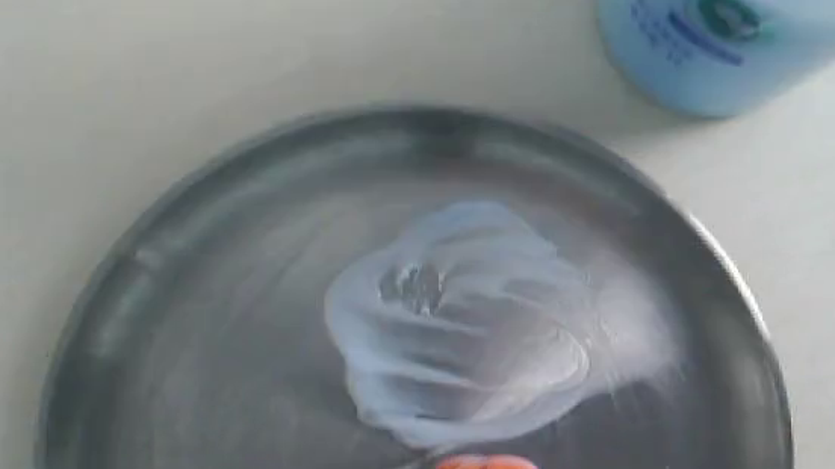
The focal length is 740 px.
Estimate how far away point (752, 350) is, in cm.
26.9
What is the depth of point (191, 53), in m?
0.270
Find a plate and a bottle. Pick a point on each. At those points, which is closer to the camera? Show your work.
Plate: pixel (378, 292), depth ≈ 27.3 cm
Bottle: pixel (711, 55), depth ≈ 22.4 cm
Comparison: 22.4 < 27.3
Closer to the camera: bottle
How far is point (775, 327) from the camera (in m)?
0.282
